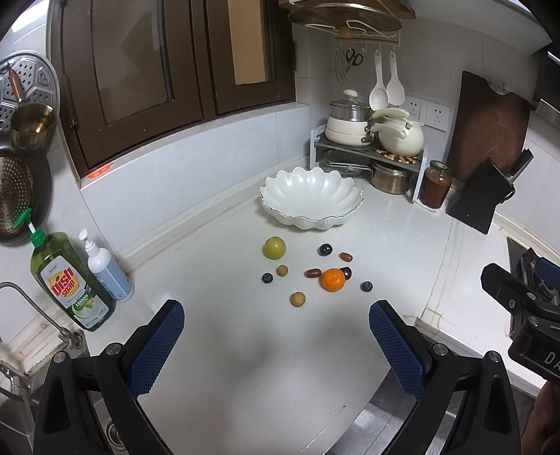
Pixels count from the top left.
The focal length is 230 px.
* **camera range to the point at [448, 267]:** 43.4 cm
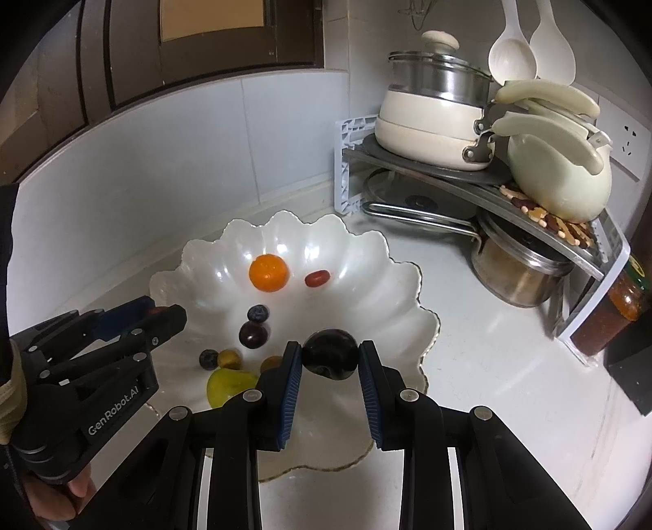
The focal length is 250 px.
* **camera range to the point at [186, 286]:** 25.2 cm
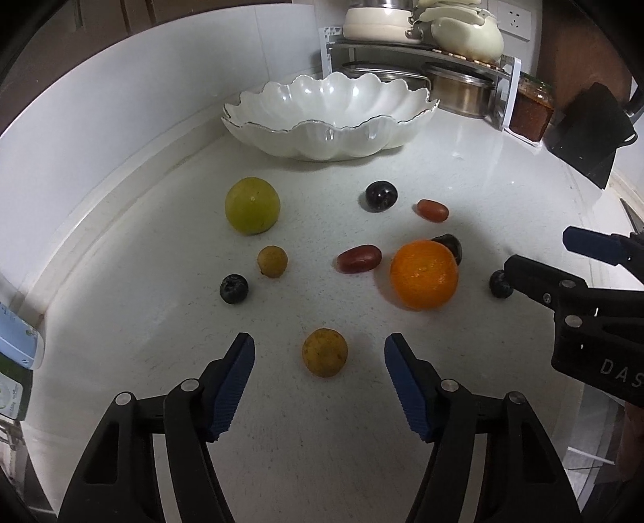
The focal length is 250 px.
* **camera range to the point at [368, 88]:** 32.9 cm
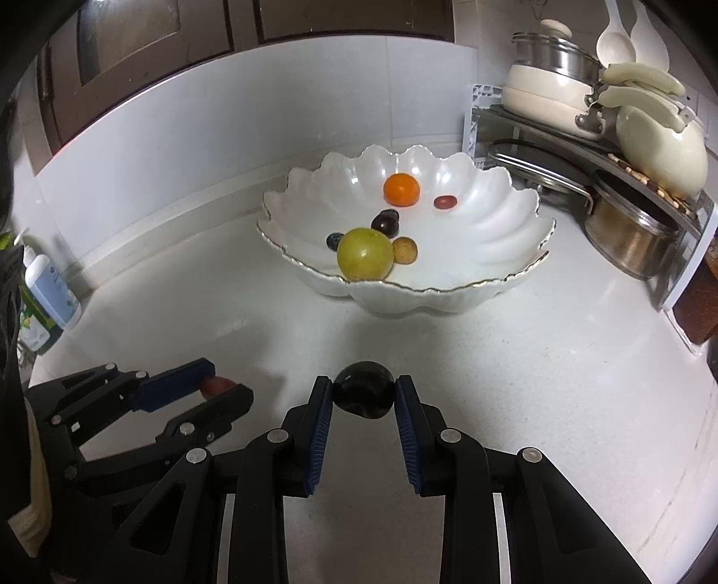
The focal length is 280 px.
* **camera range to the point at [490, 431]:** 15.7 cm
